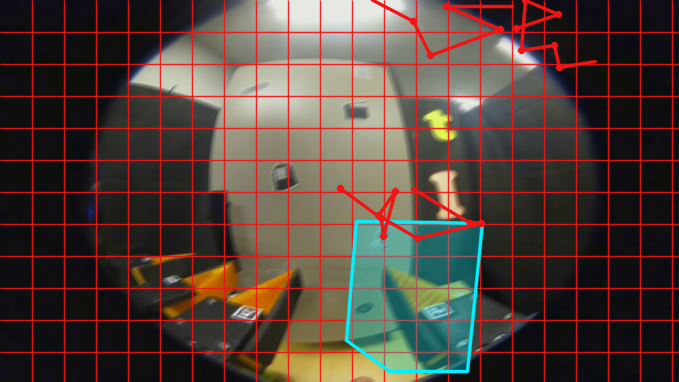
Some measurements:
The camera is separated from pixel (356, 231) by 11 in.
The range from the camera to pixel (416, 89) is 41 in.
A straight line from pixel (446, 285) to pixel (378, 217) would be 30 in long.
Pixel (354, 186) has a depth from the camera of 11 in.
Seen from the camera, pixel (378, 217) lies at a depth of 11 in.
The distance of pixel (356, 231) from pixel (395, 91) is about 13 in.
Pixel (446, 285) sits 25 in from the camera.
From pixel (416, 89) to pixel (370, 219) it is 56 in.
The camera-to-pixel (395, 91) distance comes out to 11 in.
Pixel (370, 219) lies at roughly 11 in from the camera.
